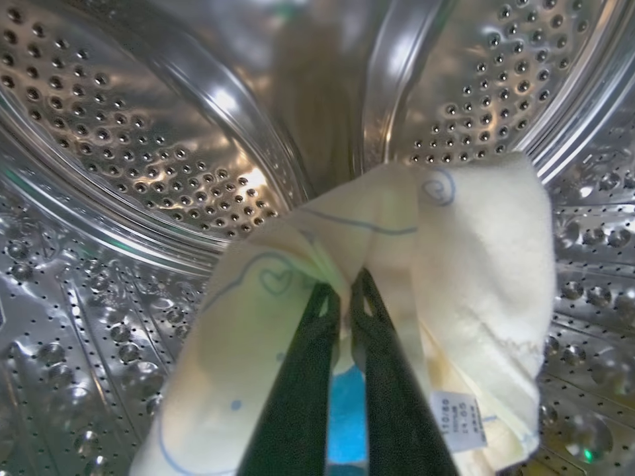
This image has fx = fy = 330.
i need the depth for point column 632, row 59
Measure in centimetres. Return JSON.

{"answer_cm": 17.3}

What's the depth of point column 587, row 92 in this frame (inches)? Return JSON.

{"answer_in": 7.7}

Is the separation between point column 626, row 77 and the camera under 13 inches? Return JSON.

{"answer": true}

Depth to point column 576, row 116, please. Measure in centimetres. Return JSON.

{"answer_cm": 20.3}

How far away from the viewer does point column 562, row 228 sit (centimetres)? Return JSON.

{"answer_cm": 20.7}

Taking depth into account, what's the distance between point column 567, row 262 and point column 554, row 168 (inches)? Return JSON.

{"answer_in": 2.8}

